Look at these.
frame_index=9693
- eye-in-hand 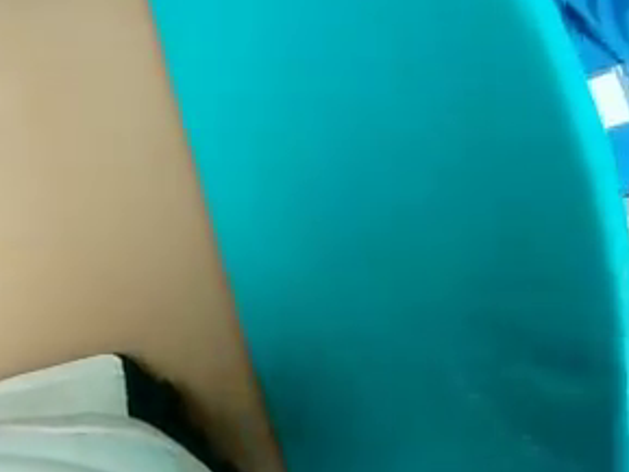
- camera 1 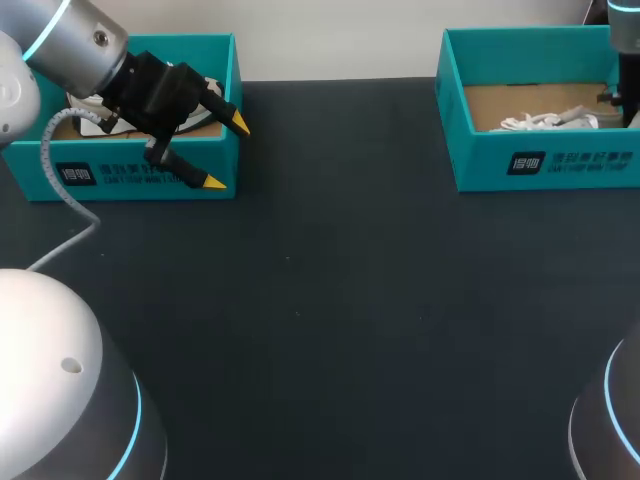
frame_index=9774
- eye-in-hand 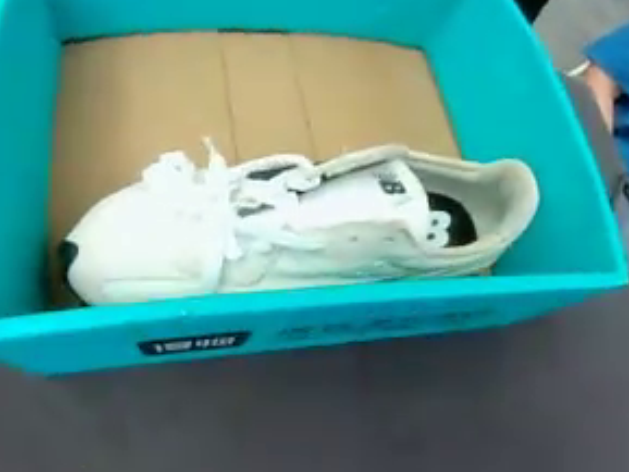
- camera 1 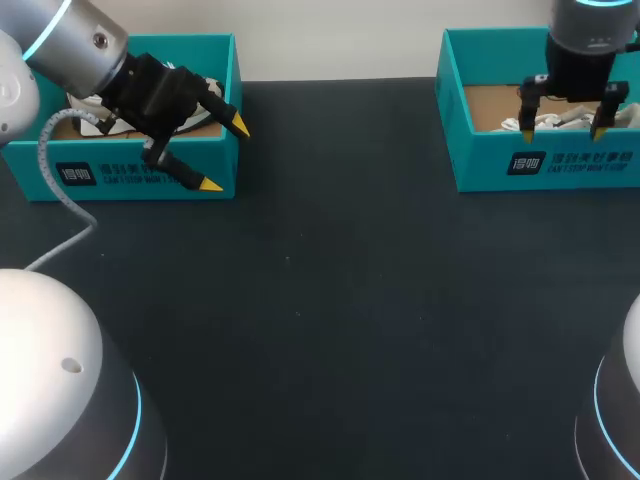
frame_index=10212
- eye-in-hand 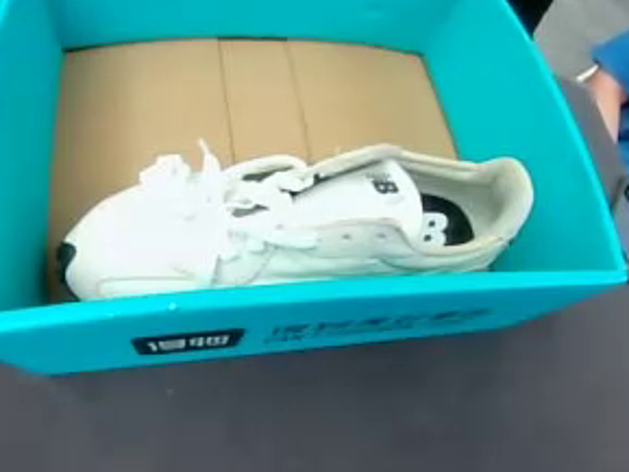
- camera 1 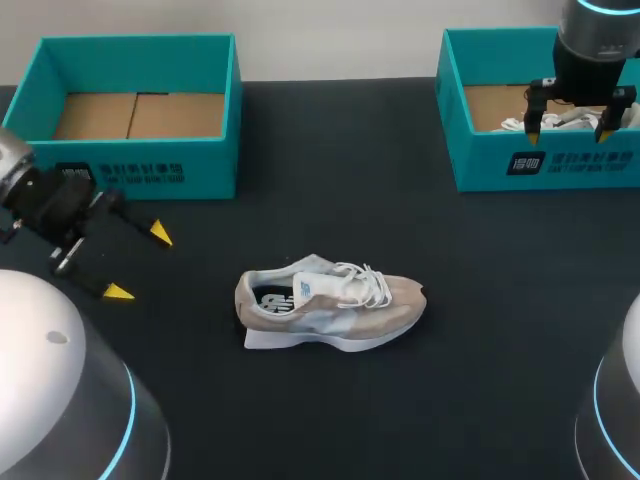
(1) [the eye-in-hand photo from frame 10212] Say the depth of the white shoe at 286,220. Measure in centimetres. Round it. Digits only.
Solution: 24
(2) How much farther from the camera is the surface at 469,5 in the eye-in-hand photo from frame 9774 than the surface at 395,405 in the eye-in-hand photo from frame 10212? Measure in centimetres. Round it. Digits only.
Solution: 6
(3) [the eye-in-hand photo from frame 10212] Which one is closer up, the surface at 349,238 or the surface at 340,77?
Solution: surface at 349,238
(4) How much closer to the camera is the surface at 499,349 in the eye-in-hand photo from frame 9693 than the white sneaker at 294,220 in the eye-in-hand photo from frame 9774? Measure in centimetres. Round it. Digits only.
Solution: 17
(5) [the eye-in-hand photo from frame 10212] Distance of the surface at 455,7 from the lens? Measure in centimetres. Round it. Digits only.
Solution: 39
